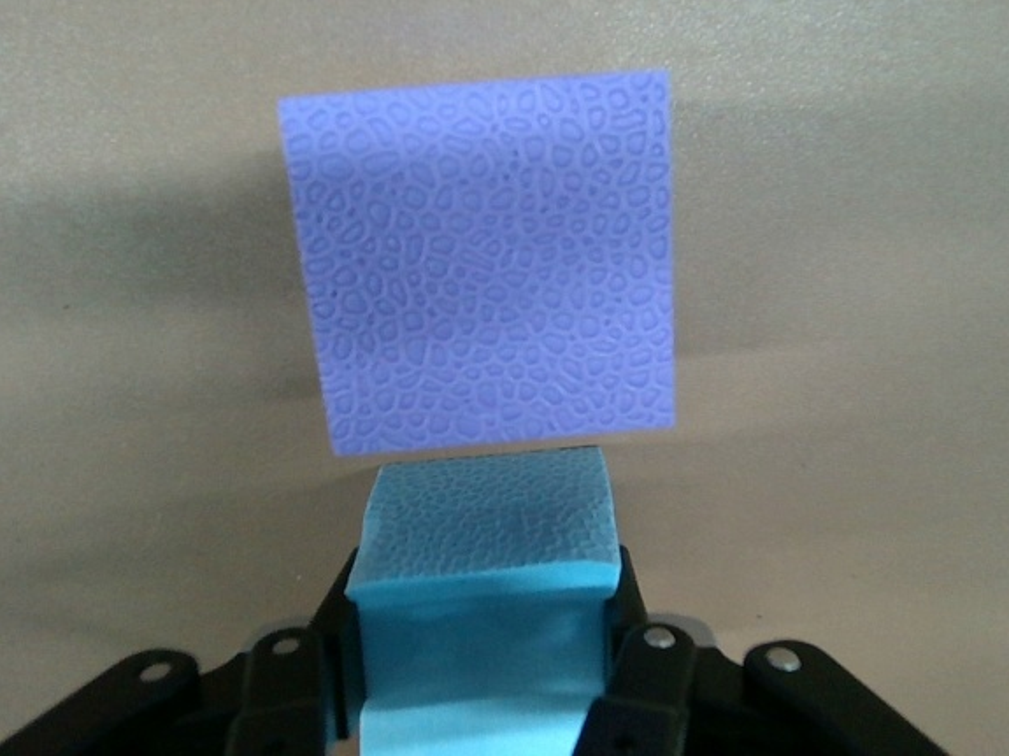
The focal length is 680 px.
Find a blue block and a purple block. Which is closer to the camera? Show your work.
Blue block: at (486, 570), depth ≈ 12.9 cm
Purple block: at (483, 221), depth ≈ 10.4 cm
Depths: 10.4 < 12.9
Closer: purple block
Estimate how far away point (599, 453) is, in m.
0.17
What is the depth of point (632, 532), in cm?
19.0
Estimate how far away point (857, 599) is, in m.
0.20
